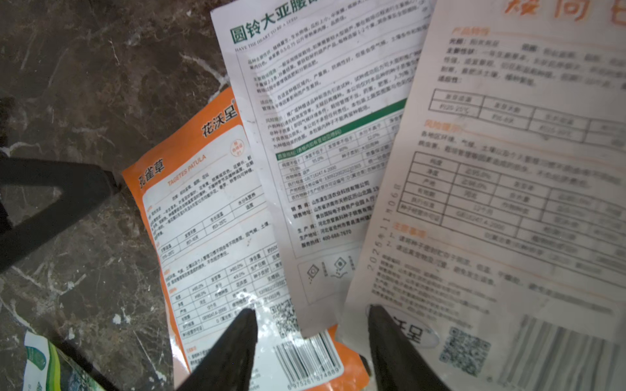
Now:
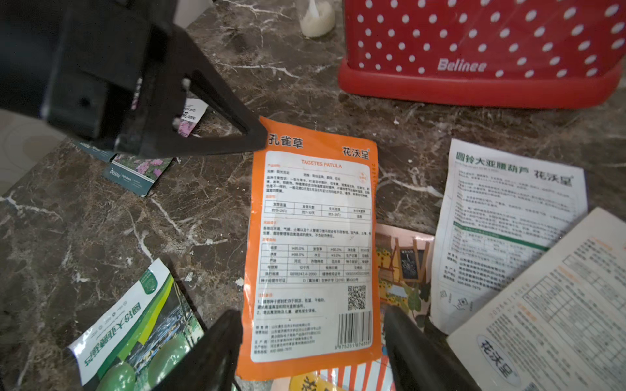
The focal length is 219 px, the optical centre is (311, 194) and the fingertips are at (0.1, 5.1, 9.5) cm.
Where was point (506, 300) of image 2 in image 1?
[380, 230]
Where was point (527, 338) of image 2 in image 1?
[423, 271]
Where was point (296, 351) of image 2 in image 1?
out of view
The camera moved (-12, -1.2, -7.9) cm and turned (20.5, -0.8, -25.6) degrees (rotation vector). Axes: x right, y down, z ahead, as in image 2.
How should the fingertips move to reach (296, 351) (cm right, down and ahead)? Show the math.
Match in image 1: out of view, so can't triangulate
Estimated depth ≈ 14.8 cm
Right of the camera ≈ -1.0 cm
Down from the camera ≈ 9.9 cm
Offset = (right, down, depth) − fingertips = (-1.0, 9.9, 14.8) − (0.1, 5.1, 9.5) = (-1.1, 4.8, 5.3) cm
Is that point where the fingertips would close? no
